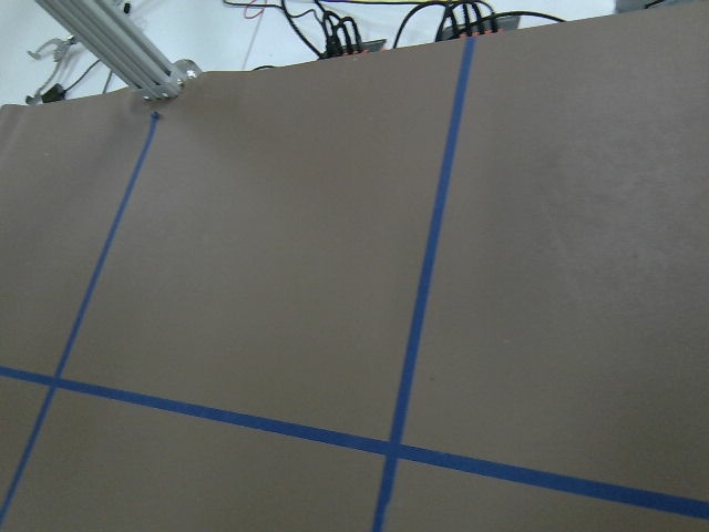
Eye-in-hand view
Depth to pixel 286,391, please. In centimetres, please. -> 44.4
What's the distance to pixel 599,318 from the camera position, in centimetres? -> 37.1
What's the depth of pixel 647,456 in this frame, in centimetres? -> 32.8
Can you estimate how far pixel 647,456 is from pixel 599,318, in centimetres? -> 9.5
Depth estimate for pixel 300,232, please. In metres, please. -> 0.505
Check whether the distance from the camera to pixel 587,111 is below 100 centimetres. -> yes
